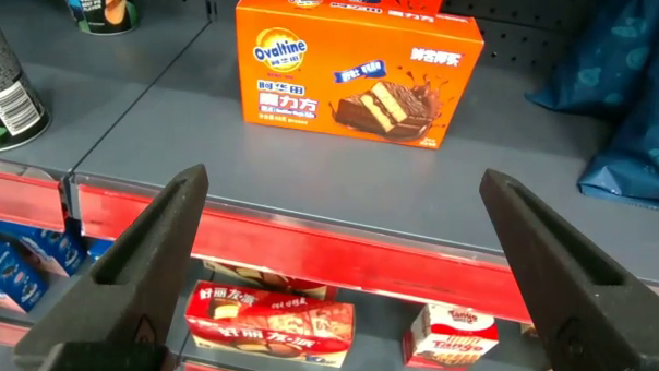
[INFO] viewer distance to the spot at pixel [102, 213] (inches): 10.2
[INFO] the spot at pixel [218, 199] depth (from camera) (inches): 10.0
[INFO] closer: the spot at pixel [364, 106] or the spot at pixel [339, 222]: spot at pixel [339, 222]
[INFO] camera-to-spot at pixel [259, 116] distance (inches): 12.1
[INFO] distant one of the spot at pixel [463, 225], the spot at pixel [122, 43]: spot at pixel [122, 43]
